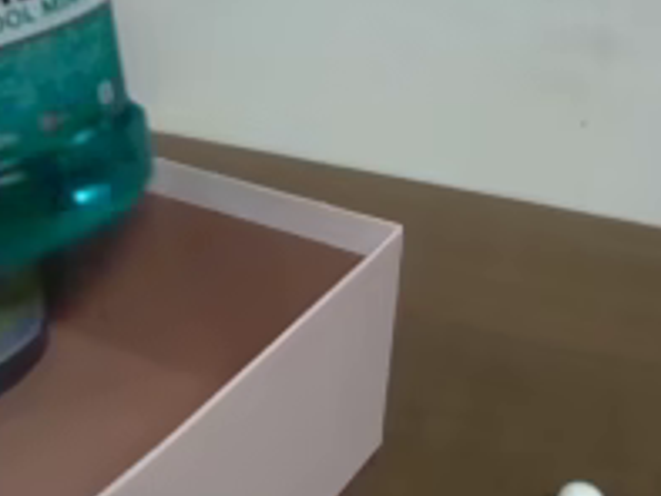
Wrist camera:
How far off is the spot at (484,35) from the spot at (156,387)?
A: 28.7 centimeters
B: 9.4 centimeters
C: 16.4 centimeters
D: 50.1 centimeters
A
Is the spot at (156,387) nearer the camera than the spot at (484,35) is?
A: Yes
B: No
A
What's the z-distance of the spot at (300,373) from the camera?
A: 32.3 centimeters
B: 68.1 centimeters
A
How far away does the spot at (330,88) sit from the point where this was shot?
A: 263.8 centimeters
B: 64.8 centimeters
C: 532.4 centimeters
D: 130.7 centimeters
B
